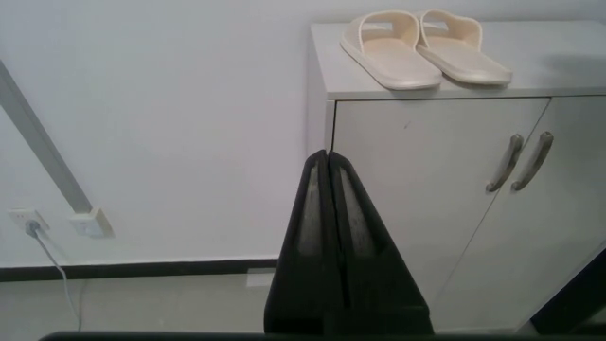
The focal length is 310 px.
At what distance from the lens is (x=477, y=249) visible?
45.9cm

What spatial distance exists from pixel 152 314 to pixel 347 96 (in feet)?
2.55

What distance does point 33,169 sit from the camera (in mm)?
605

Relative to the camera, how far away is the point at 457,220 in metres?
0.41

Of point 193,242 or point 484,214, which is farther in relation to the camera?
point 193,242

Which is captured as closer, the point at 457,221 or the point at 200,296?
the point at 457,221

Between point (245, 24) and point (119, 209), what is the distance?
0.50 m

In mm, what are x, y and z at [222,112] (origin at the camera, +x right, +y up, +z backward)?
(-139, 114, -553)

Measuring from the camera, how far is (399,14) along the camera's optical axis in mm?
325

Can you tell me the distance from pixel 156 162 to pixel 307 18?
39.4cm

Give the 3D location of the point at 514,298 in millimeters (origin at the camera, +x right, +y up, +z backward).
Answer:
(412, -235, -578)

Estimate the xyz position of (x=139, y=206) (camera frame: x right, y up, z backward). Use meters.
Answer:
(-0.357, -0.070, -0.686)

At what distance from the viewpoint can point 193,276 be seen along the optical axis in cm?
84.8

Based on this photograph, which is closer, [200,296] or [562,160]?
[562,160]

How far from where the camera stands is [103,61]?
486 millimetres

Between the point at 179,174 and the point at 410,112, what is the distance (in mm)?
497

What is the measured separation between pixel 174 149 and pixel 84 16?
246 mm

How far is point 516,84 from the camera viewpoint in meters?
0.29

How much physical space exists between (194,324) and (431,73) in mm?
771

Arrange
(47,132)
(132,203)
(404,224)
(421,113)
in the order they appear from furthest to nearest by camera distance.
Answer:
(132,203), (47,132), (404,224), (421,113)

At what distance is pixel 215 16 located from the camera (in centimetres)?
45.7

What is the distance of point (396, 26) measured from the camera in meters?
0.33

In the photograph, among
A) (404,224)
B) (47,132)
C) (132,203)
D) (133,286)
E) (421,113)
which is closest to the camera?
(421,113)
